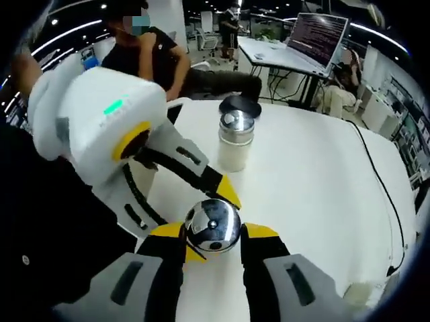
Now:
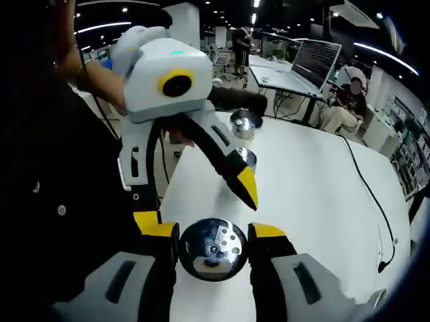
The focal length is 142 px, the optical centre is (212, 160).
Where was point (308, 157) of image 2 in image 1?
[321, 154]
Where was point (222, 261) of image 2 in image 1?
moved
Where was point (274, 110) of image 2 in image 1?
[270, 92]
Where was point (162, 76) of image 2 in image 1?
moved
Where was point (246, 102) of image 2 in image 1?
[238, 85]
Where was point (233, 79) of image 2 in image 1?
[222, 62]
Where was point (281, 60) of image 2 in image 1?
[273, 40]
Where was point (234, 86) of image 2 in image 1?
[224, 68]
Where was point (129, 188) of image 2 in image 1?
moved
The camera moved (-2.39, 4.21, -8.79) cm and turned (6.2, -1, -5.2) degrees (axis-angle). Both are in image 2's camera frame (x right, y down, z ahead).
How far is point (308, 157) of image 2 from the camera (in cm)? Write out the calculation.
Same point in image 1: (321, 154)
Lens distortion: too large to triangulate
Depth ~ 32.3 cm
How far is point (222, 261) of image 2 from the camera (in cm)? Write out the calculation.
Same point in image 1: it moved, so can't triangulate
Depth ~ 8.0 cm
